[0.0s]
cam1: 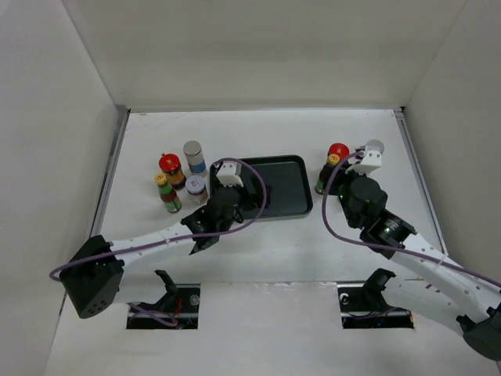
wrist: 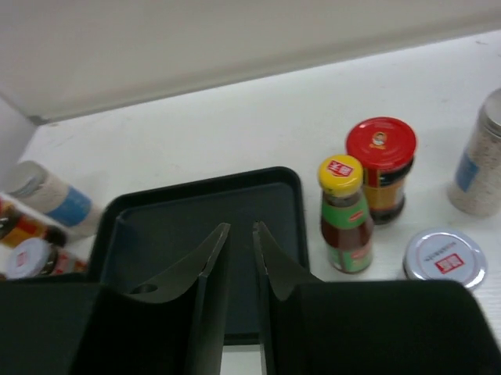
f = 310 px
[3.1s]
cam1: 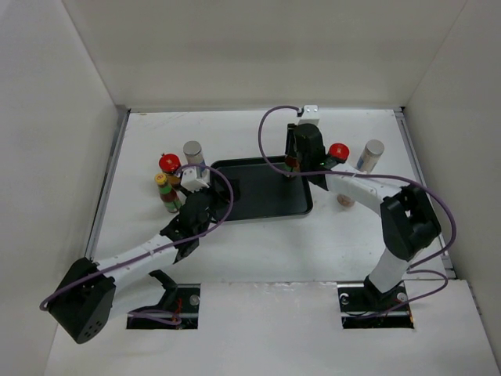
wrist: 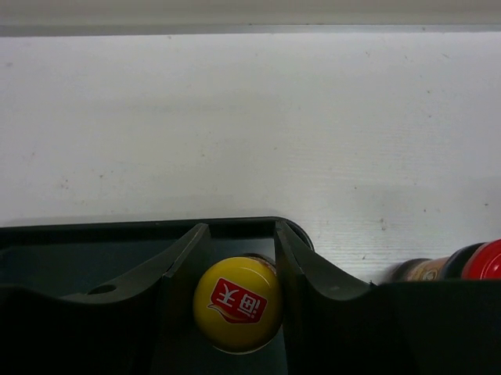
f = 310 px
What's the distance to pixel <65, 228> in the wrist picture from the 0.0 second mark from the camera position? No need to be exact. Roughly 22 in
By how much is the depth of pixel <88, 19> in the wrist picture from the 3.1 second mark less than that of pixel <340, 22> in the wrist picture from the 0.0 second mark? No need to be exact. 5 in
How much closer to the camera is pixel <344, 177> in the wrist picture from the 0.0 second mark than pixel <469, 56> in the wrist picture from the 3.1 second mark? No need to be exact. 5 in
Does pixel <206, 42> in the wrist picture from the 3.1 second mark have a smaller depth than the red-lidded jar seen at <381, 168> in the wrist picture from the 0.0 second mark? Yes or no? No
